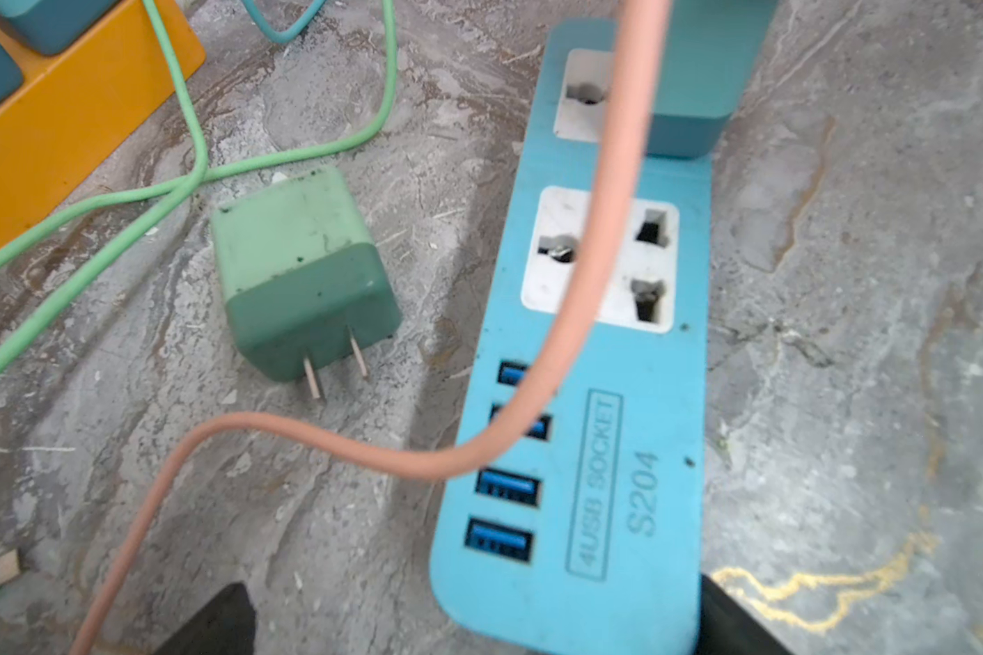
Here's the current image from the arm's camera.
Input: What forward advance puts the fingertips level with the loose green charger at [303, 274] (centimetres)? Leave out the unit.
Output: 4.6
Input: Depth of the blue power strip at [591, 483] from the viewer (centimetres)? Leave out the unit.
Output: 8.8
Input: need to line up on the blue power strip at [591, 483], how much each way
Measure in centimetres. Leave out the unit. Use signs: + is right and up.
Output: (2.3, 2.5)
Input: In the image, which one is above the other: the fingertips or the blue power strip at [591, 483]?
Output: the blue power strip at [591, 483]
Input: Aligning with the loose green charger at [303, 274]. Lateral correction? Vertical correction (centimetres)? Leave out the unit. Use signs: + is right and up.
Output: (-4.0, 4.8)
